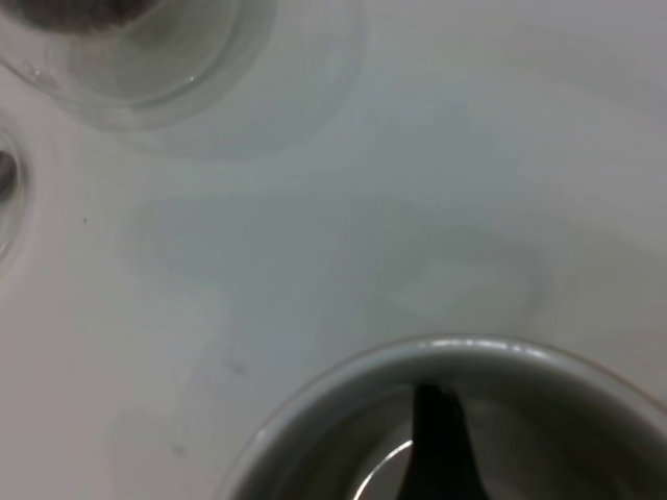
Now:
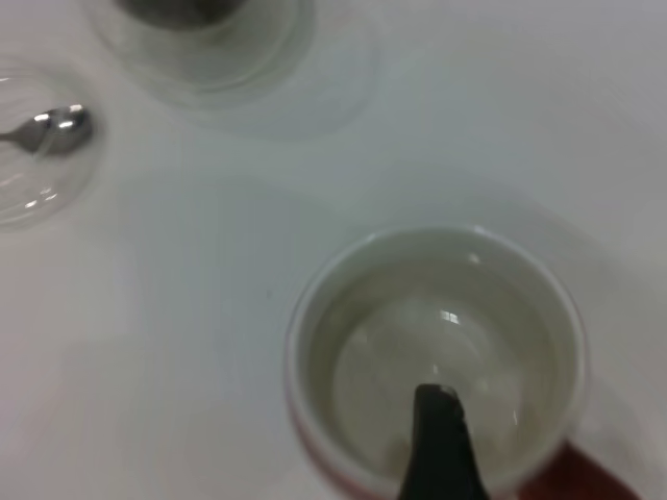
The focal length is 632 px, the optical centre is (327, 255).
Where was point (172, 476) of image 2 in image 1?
out of view
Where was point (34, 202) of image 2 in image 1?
out of view
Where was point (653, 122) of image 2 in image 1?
out of view
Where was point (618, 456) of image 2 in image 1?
out of view
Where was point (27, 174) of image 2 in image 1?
out of view
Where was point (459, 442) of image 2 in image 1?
on the gripper
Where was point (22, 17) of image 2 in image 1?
out of view
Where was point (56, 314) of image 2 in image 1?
out of view
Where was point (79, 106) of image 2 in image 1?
out of view
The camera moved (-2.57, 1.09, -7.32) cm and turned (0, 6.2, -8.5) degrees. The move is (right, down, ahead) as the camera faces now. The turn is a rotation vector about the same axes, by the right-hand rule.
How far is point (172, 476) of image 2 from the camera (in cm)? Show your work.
Match in image 1: out of view, so can't triangulate
Depth by eye ≈ 23.4 cm
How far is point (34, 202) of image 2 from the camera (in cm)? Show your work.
Match in image 1: out of view, so can't triangulate
Depth by eye ≈ 28.0 cm
